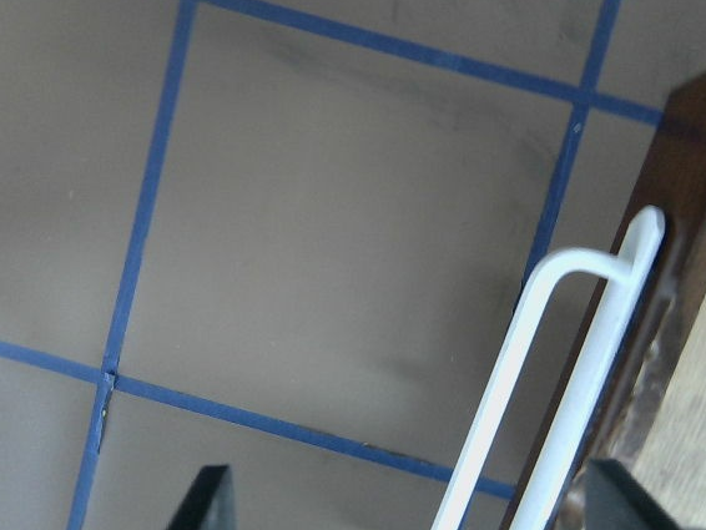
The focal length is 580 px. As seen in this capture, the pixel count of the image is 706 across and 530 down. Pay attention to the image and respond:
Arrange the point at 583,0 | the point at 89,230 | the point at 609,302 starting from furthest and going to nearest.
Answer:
the point at 89,230
the point at 583,0
the point at 609,302

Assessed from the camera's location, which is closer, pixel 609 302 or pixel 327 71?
pixel 609 302

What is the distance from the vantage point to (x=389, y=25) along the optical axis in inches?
13.28

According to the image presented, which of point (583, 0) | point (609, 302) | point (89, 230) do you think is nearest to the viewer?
point (609, 302)

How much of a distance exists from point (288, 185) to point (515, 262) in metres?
0.15

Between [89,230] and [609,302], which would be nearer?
[609,302]

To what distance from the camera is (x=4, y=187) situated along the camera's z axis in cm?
36.0

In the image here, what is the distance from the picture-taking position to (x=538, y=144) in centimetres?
34.2

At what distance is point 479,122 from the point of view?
0.34 m

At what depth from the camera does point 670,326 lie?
0.565 feet

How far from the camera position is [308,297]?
360 mm

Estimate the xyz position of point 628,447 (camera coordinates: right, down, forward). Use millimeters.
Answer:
(86, 57, 179)

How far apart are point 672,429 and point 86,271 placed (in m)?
0.33

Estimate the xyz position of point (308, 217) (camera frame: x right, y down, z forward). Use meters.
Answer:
(-0.027, -0.029, 0.354)

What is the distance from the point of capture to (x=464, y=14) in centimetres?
33.5

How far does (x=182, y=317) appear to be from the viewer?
0.36m

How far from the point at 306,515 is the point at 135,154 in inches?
9.98

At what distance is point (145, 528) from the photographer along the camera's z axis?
383 mm

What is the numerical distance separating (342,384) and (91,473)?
0.17 meters

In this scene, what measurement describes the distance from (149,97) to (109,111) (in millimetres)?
26

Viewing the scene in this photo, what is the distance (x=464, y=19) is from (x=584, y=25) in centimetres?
7.0

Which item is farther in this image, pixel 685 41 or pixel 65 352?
pixel 65 352

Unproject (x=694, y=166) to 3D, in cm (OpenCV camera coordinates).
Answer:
(11.4, -3.3, 19.0)
